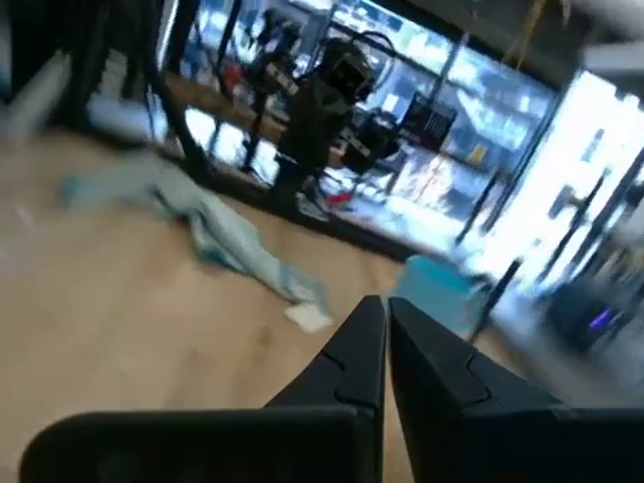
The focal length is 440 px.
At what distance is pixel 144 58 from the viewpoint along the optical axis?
2.177 ft

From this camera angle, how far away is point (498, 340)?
2.092ft

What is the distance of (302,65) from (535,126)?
4289mm

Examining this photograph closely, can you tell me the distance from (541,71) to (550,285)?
2.080 meters

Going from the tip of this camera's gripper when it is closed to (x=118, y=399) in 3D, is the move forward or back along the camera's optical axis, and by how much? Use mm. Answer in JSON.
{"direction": "forward", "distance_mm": 187}

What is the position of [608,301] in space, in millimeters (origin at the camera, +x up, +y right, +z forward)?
(-502, 2405, 3479)

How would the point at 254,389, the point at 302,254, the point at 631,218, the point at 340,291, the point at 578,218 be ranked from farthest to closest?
the point at 578,218 > the point at 631,218 > the point at 302,254 > the point at 340,291 > the point at 254,389

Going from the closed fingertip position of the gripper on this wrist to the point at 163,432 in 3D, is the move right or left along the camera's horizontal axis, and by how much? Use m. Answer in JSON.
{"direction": "left", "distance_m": 0.031}

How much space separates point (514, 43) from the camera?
4.072 m

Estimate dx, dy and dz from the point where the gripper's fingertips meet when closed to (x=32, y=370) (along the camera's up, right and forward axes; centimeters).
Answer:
(-6.4, -20.2, 18.2)

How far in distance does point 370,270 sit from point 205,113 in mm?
1256

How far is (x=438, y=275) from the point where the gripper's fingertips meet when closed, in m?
0.454

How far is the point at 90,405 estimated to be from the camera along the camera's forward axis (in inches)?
11.10

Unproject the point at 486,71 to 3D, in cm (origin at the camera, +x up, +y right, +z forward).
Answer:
(163.5, 158.4, 408.2)

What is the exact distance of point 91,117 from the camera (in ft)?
2.340

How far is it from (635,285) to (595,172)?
112.2 centimetres

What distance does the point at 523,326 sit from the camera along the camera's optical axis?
11.680 feet

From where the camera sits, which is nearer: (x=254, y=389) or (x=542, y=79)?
(x=254, y=389)

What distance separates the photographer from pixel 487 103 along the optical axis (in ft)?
13.620

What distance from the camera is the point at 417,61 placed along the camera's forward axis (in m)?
4.122

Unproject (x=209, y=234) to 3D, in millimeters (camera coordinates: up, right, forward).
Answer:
(9, -138, 555)

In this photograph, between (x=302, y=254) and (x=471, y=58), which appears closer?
(x=302, y=254)

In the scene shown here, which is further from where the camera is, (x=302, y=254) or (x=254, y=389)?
(x=302, y=254)

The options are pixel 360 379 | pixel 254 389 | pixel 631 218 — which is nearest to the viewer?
pixel 360 379

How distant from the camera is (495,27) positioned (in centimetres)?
405.4

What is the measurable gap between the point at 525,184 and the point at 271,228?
4.234 metres

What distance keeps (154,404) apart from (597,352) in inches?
157.71
